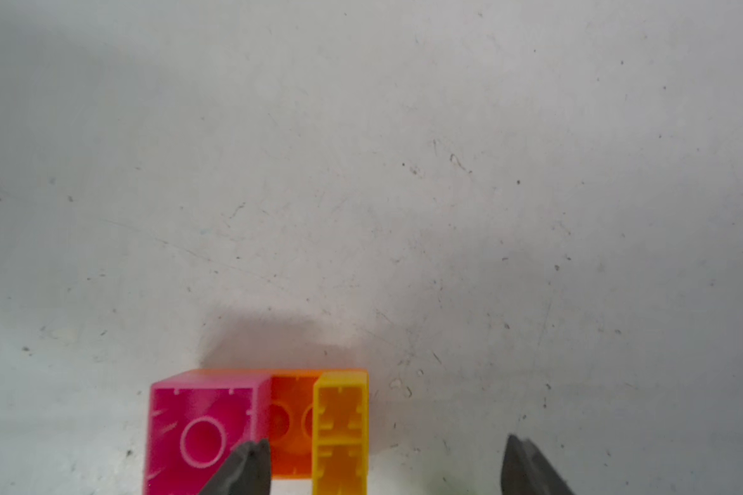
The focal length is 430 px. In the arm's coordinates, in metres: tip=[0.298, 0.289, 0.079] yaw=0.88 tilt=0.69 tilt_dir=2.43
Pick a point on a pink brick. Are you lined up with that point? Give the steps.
Pink brick: pixel (205, 405)
Where the gripper would land if lowered straight down: (385, 413)
Gap right in the picture ~ -0.055 m
Gap up in the picture ~ 0.007 m
Picture right, in the arm's axes = (cos(yaw), sin(yaw)) = (cos(0.88), sin(0.88)) = (0.637, 0.771)
Picture up, in the arm's axes = (-sin(yaw), cos(yaw)) = (-0.771, 0.637)
Move = gap right * picture right + gap up * picture up = -0.055 * (0.637, 0.771) + 0.007 * (-0.771, 0.637) = (-0.040, -0.038) m
Target = tip + move = (0.298, 0.289) + (-0.040, -0.038) = (0.258, 0.251) m
Length of the move = sqrt((-0.040)**2 + (-0.038)**2) = 0.055 m
Lined up (within 0.02 m)? 0.055 >= 0.02, so no
